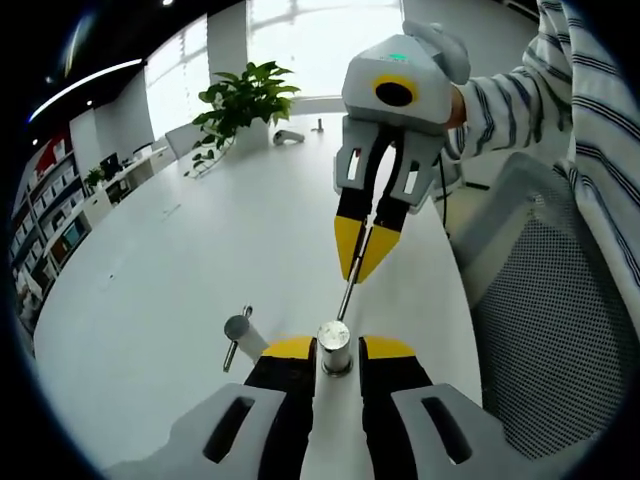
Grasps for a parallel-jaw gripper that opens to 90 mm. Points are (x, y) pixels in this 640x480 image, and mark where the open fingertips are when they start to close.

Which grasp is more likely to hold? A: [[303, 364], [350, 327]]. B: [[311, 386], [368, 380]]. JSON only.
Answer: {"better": "A", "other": "slips"}

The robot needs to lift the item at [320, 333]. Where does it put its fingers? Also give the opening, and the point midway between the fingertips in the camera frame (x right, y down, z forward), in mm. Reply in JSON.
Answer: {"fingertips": [[308, 356], [361, 348]], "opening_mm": 38, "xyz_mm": [1, 76, 136]}

